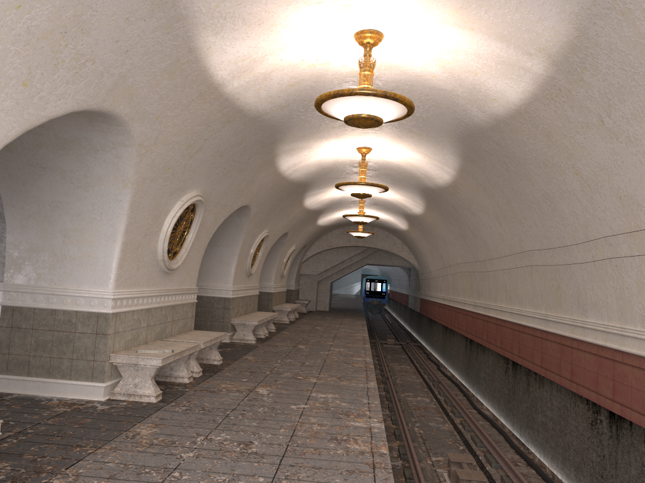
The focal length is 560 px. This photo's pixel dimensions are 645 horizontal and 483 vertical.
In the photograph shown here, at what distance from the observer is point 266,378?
8.25 m

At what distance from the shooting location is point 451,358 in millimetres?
16735

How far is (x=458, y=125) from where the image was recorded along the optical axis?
7.66 metres

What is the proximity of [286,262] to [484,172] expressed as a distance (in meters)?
12.1

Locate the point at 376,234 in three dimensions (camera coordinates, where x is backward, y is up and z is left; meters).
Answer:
(-24.71, 0.32, -2.38)

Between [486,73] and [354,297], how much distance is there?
1898 inches

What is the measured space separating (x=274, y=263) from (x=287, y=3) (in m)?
13.7

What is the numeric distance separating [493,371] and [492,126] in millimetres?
6435

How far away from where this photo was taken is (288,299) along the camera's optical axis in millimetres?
24214

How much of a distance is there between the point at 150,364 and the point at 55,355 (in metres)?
1.09

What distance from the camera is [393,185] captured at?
13.8 m

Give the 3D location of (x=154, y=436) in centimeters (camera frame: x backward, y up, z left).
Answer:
(-502, -176, 151)

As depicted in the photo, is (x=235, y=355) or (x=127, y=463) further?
(x=235, y=355)

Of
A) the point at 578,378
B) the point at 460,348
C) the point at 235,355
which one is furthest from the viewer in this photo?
the point at 460,348

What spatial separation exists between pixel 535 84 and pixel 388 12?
5.21 feet

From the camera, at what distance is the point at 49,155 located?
230 inches

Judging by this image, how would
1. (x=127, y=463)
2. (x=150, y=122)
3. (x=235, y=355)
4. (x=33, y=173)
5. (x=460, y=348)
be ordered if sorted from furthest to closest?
(x=460, y=348), (x=235, y=355), (x=33, y=173), (x=150, y=122), (x=127, y=463)

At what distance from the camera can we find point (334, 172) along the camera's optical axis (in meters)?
12.5

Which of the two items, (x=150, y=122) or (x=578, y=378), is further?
(x=578, y=378)

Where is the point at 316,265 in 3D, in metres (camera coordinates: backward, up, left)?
(-25.69, -1.12, 0.28)

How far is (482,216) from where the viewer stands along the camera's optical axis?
34.4 feet

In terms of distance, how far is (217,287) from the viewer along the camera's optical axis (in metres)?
12.3

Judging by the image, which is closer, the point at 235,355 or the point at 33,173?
the point at 33,173
